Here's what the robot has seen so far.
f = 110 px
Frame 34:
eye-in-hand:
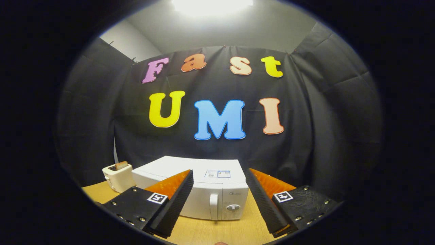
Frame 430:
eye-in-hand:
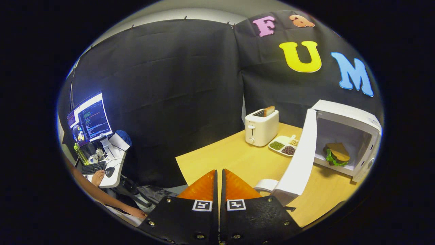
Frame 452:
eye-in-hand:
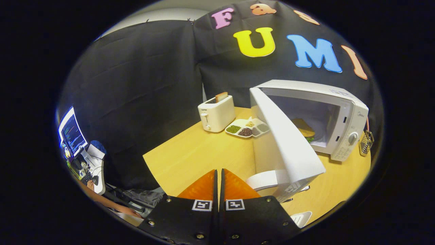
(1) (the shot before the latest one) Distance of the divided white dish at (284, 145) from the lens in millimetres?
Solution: 475 millimetres
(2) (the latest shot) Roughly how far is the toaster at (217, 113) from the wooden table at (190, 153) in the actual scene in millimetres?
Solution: 239 millimetres
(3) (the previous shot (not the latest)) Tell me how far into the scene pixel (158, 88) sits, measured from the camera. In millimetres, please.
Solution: 633 millimetres
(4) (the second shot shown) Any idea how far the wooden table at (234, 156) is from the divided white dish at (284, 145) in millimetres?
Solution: 251 millimetres
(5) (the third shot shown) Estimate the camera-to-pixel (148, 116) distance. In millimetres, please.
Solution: 717 millimetres
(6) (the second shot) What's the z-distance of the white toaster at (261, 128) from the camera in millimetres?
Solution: 470 millimetres
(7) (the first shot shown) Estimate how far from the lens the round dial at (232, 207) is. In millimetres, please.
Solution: 243 millimetres
